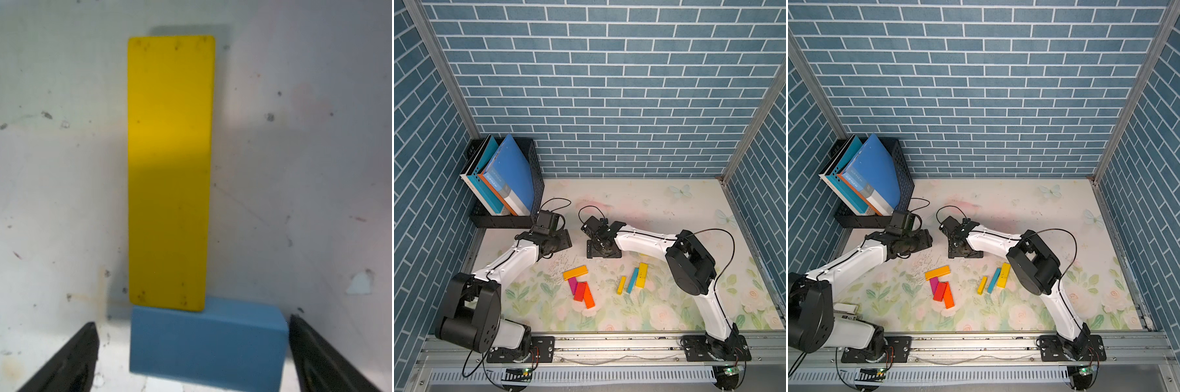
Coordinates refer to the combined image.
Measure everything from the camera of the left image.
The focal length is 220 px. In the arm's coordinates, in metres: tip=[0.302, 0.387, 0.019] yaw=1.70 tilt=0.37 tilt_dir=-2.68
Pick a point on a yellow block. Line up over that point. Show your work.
Yellow block: at (170, 170)
Going straight down, the gripper lands at: (187, 326)
Gap right in the image ≈ -0.004 m
Gap up in the image ≈ 0.062 m
Image right, in the arm's axes = (cos(yaw), sin(yaw)) = (cos(1.70), sin(1.70)) = (-0.129, 0.992)
Image up, in the arm's axes = (-sin(yaw), cos(yaw)) = (-0.992, -0.129)
Move = gap right × image right + gap up × image up = -0.004 × (-0.129, 0.992) + 0.062 × (-0.992, -0.129) = (-0.061, -0.012) m
New position = tip + move = (0.302, 0.387) + (-0.061, -0.012) = (0.241, 0.375) m
Length of the move = √((-0.061)² + (-0.012)²) = 0.062 m
Lined up before the move (within 0.02 m)? 0.062 ≥ 0.02, so no
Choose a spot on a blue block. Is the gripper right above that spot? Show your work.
Blue block: at (208, 343)
Going straight down, the gripper lands at: (187, 326)
Gap right in the image ≈ 0.009 m
Gap up in the image ≈ 0.003 m
Image right, in the arm's axes = (cos(yaw), sin(yaw)) = (cos(1.70), sin(1.70)) = (-0.129, 0.992)
Image up, in the arm's axes = (-sin(yaw), cos(yaw)) = (-0.992, -0.129)
Move = gap right × image right + gap up × image up = 0.009 × (-0.129, 0.992) + 0.003 × (-0.992, -0.129) = (-0.004, 0.009) m
New position = tip + move = (0.302, 0.387) + (-0.004, 0.009) = (0.298, 0.396) m
Length of the move = √((-0.004)² + 0.009²) = 0.010 m
Lined up (within 0.02 m)? 0.010 < 0.02, so yes
